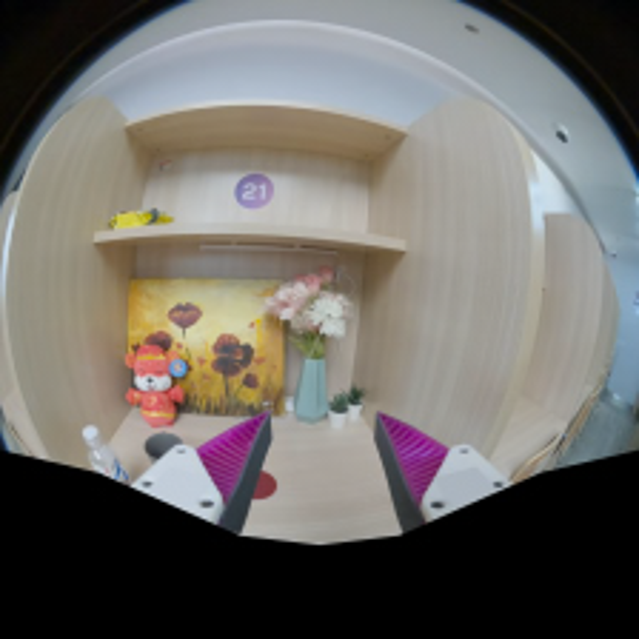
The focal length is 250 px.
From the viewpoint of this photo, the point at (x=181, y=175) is 23.1 inches away.
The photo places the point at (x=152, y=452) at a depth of 14.4 inches.
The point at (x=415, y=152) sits 17.6 inches from the camera.
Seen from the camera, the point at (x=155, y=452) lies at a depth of 14.7 inches.
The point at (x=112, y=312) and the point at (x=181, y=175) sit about 18.1 inches from each other.
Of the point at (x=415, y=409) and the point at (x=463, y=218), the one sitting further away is the point at (x=415, y=409).
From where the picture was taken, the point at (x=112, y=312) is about 19.9 inches away.
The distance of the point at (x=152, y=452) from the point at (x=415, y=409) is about 22.1 inches.
